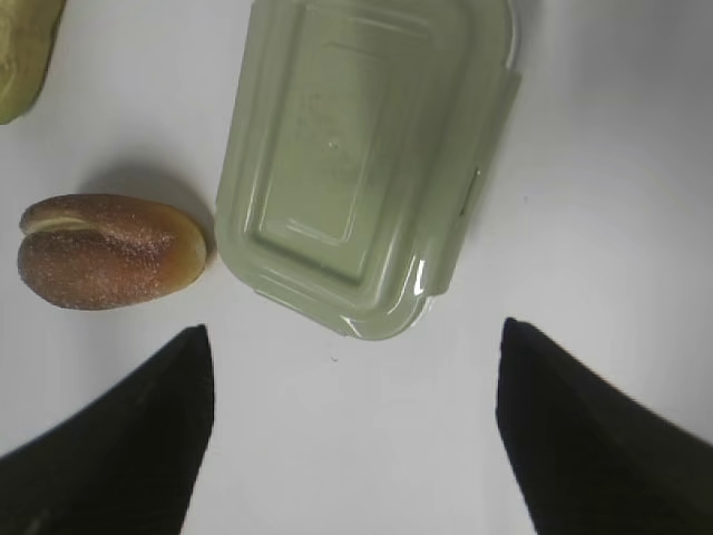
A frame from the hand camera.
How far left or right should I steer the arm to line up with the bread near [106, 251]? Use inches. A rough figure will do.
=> Left 5 inches
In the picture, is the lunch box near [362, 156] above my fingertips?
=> Yes
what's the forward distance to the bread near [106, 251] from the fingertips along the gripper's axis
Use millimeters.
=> 150 millimeters
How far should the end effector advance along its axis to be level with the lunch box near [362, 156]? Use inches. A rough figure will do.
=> 4 inches
